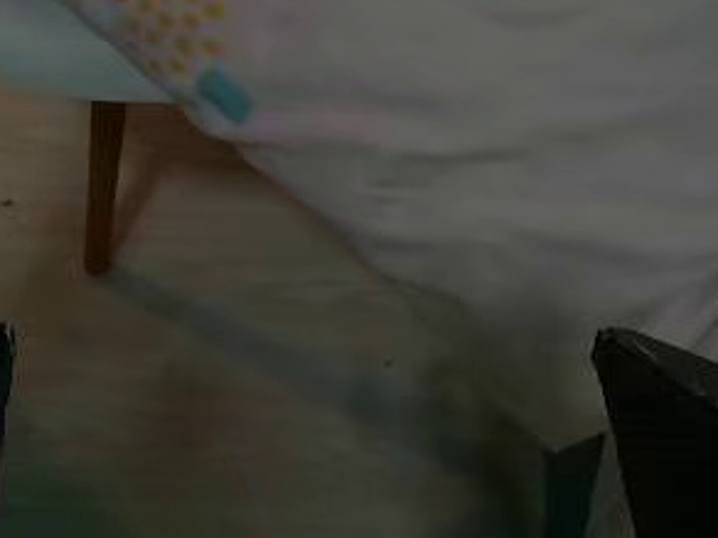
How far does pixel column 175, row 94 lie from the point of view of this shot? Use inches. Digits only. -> 16.6
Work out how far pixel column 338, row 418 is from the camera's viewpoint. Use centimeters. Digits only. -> 82.0
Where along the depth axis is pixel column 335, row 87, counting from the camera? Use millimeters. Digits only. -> 375
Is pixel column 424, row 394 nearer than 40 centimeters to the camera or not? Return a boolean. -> false
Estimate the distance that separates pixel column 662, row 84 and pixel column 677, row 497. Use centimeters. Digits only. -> 28.0
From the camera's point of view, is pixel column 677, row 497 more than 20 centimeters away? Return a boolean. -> false
